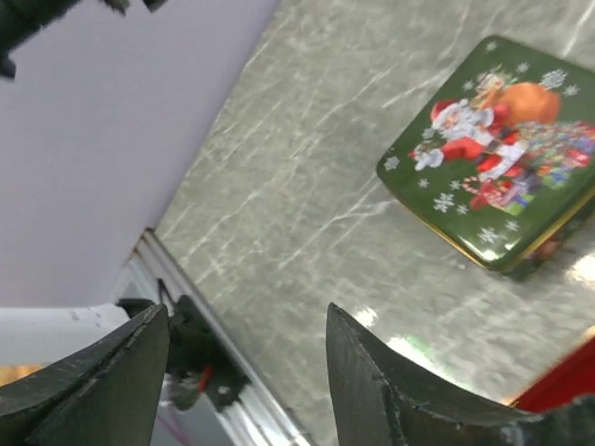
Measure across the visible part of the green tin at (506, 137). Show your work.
Actual size ≈ 17.5 cm
Edges: (444, 85), (592, 210)
Size in pixels = √((592 - 444)² + (210 - 85)²) = 194 px
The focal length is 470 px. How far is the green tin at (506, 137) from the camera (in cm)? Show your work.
Distance from the camera = focal length × actual size / size in pixels = 470 × 17.5 / 194 = 42.4 cm
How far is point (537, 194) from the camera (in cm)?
37.2
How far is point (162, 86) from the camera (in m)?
0.749
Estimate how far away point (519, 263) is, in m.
0.386
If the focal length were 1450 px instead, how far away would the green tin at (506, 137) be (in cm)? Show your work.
Distance from the camera = focal length × actual size / size in pixels = 1450 × 17.5 / 194 = 130.8 cm
